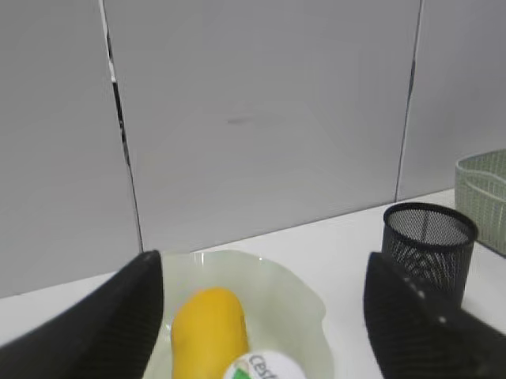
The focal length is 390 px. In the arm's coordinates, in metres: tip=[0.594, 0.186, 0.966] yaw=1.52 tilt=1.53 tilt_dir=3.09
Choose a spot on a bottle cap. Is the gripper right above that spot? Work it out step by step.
Bottle cap: at (265, 368)
Where the gripper would land: (258, 374)
Error right in the image ≈ 0.002 m
Error up in the image ≈ 0.002 m
Image right, in the arm's axes = (cos(yaw), sin(yaw)) = (cos(1.52), sin(1.52)) = (0.051, 0.999)
Image up, in the arm's axes = (-sin(yaw), cos(yaw)) = (-0.999, 0.051)
Move = error right × image right + error up × image up = 0.002 × (0.051, 0.999) + 0.002 × (-0.999, 0.051) = (-0.002, 0.002) m
Goal = tip + move = (0.594, 0.186) + (-0.002, 0.002) = (0.592, 0.188) m
Length of the move = √((-0.002)² + 0.002²) = 0.003 m
Lined up (within 0.02 m)? 0.003 < 0.02, so yes
